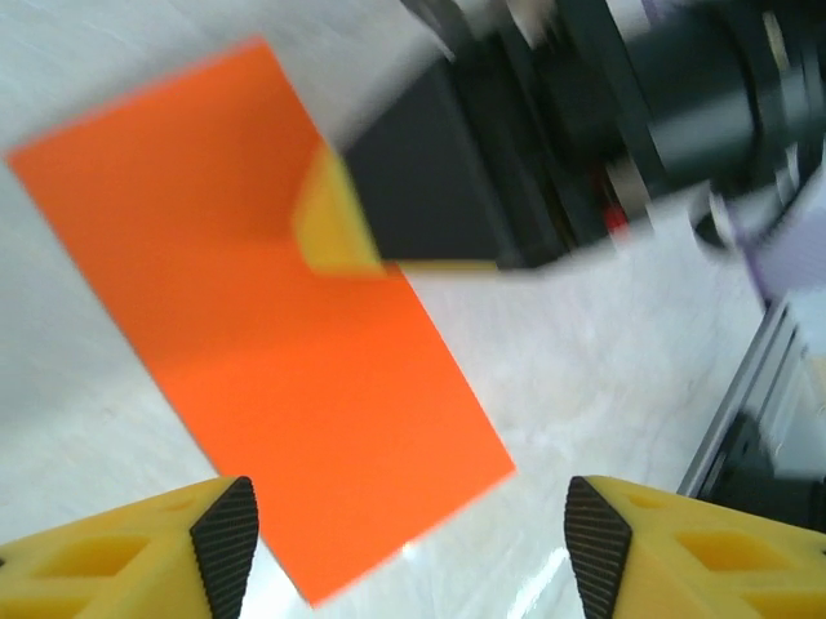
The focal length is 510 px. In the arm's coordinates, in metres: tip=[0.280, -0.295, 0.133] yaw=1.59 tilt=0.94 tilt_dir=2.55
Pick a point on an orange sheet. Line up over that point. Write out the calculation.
Orange sheet: at (323, 390)
Where the gripper would land: (210, 479)
Gap right in the image ≈ 0.039 m
Gap up in the image ≈ 0.033 m
Image right, in the arm's axes = (cos(yaw), sin(yaw)) = (cos(1.59), sin(1.59)) = (-0.019, 1.000)
Image up, in the arm's axes = (-sin(yaw), cos(yaw)) = (-1.000, -0.019)
Move = gap right × image right + gap up × image up = 0.039 × (-0.019, 1.000) + 0.033 × (-1.000, -0.019) = (-0.034, 0.038) m
Target = tip + move = (0.280, -0.295) + (-0.034, 0.038) = (0.246, -0.257) m
Length of the move = √((-0.034)² + 0.038²) = 0.051 m
Lined up before the move (within 0.02 m)? 0.051 ≥ 0.02, so no
